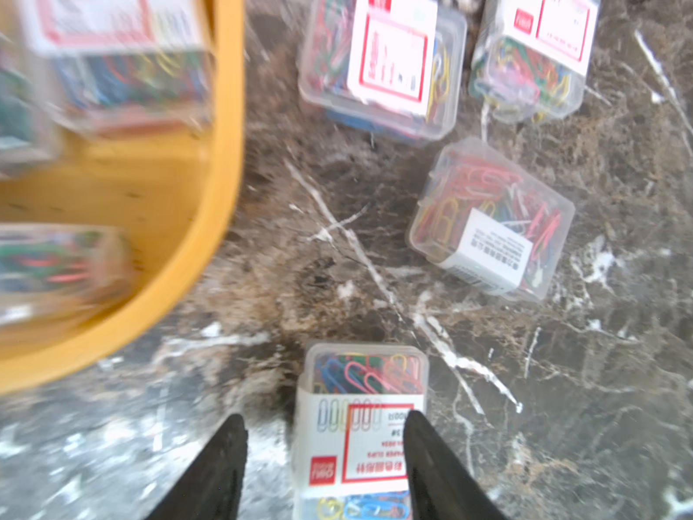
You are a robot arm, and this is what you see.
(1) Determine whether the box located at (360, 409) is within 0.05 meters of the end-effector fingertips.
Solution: Yes.
